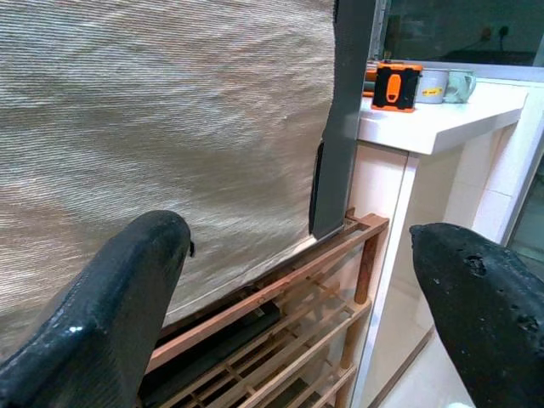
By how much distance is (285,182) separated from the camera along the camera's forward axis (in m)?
0.368

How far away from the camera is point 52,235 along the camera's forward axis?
0.734 feet

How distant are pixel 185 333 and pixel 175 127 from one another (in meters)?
0.196

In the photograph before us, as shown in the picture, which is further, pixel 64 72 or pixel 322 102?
pixel 322 102

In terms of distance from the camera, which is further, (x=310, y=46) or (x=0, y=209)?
(x=310, y=46)

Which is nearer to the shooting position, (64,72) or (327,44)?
(64,72)

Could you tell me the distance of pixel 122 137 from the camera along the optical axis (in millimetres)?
232

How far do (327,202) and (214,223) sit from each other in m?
0.190

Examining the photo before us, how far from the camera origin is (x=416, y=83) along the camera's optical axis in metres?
0.630

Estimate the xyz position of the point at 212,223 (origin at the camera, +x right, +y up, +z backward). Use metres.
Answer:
(-0.054, -0.022, -0.311)

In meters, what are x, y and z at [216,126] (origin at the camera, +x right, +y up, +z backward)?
(-0.045, 0.059, -0.278)

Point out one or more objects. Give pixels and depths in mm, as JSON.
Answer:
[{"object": "cloth", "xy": [171, 111], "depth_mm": 248}]

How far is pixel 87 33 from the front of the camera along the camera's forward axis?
20.0 cm

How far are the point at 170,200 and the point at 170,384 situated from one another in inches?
11.86

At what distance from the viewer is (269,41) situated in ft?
0.940

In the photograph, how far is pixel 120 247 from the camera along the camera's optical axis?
7.0 centimetres

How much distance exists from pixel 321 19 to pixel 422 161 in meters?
0.303

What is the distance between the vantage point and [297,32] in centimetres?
30.5
